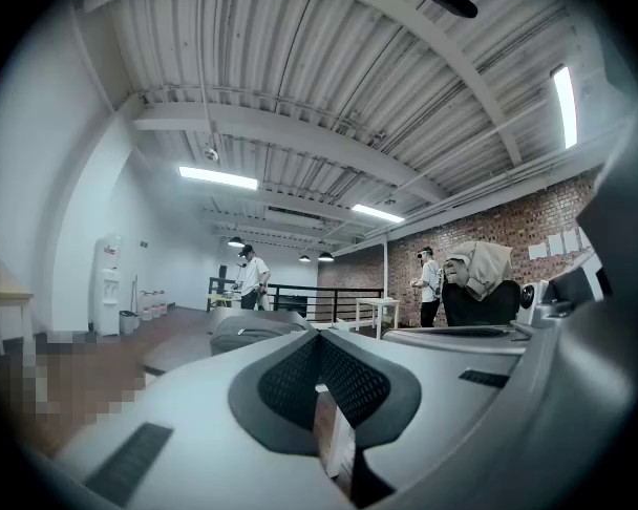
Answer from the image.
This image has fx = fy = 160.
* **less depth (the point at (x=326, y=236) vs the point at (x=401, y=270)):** the point at (x=401, y=270)
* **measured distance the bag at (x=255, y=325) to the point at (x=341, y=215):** 3.91 metres
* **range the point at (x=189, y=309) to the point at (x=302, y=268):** 4.43 metres
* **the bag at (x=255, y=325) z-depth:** 0.68 metres
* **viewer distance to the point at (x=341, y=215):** 4.22 metres
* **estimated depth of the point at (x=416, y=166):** 2.41 metres
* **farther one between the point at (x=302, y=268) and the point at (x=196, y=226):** the point at (x=302, y=268)
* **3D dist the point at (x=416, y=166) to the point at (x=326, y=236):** 3.85 metres
